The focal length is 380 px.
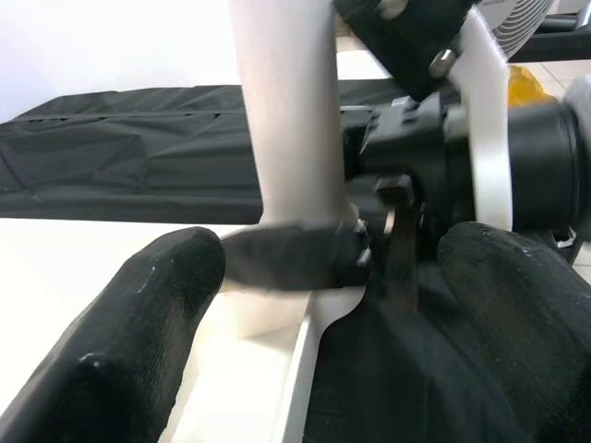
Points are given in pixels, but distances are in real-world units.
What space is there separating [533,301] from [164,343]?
64 mm

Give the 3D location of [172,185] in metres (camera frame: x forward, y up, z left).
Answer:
(0.321, 0.034, 0.108)

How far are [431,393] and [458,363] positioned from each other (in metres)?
0.017

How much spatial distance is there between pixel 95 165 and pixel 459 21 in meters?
0.362

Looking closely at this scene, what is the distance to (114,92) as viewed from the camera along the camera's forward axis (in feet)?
1.844

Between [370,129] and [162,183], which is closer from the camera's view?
[370,129]

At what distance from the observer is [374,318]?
17.1 cm

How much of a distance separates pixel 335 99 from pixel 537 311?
10.1cm

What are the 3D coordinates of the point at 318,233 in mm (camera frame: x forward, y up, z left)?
(131, -3, -7)

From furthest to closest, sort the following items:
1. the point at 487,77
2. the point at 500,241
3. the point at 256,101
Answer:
1. the point at 256,101
2. the point at 487,77
3. the point at 500,241

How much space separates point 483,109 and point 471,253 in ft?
0.150

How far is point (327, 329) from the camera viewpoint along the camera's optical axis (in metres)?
0.174

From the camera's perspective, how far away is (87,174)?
351 mm

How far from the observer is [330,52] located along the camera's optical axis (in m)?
0.130

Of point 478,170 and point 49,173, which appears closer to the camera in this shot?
point 478,170

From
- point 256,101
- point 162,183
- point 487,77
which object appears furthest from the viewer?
point 162,183

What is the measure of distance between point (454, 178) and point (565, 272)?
6.0cm

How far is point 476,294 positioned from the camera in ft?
0.273

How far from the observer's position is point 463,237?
0.093 meters

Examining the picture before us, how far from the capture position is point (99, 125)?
0.441 meters

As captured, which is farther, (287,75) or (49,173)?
(49,173)

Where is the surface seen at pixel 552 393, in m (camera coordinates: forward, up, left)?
(0.060, -0.027, -0.041)

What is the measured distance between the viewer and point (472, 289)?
0.086 metres
